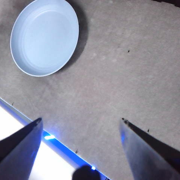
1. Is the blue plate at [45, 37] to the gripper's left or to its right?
The blue plate at [45, 37]? left.
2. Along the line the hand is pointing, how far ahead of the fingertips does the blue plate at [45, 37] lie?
Approx. 13.4 inches.
